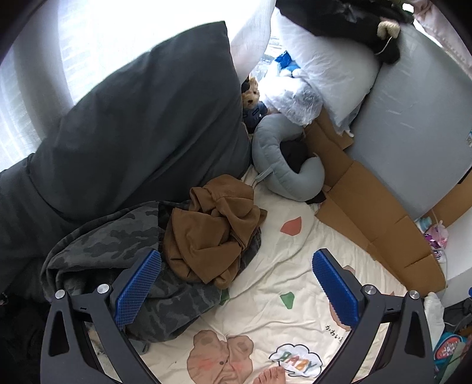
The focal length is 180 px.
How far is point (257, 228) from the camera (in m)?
0.502
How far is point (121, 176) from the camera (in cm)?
30.3
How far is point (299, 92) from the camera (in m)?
0.470
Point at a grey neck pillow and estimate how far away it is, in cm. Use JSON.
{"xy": [274, 130], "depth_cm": 50.6}
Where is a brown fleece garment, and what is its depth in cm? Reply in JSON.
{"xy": [205, 239], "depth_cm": 35.7}
